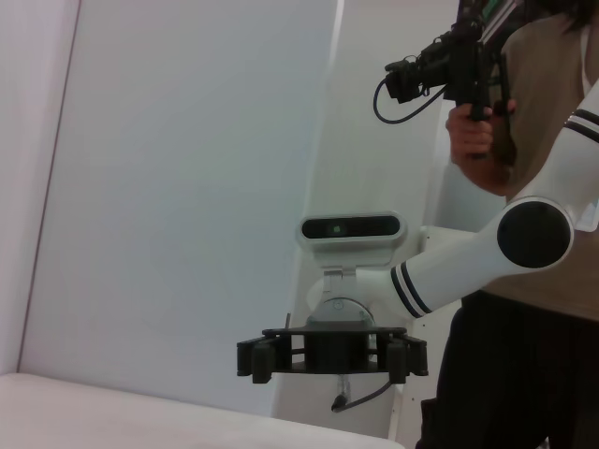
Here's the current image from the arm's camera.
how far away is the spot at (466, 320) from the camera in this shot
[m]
I'd say 1.105 m.
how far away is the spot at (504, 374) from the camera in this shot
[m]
I'd say 1.043 m.
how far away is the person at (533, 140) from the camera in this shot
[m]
I'd say 0.972 m.
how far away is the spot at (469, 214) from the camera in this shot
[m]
I'd say 3.088 m.
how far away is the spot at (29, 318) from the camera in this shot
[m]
I'd say 0.864 m.
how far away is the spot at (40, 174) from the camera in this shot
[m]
I'd say 0.836 m.
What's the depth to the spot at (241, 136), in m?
Estimated at 0.854 m.
